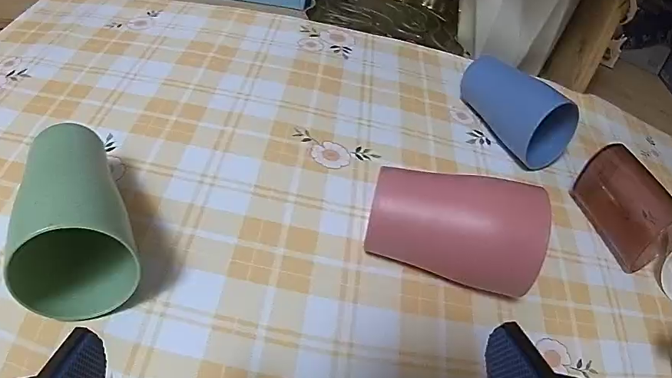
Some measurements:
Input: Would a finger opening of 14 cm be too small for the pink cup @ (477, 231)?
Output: no
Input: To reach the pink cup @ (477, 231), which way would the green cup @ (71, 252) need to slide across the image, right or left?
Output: right
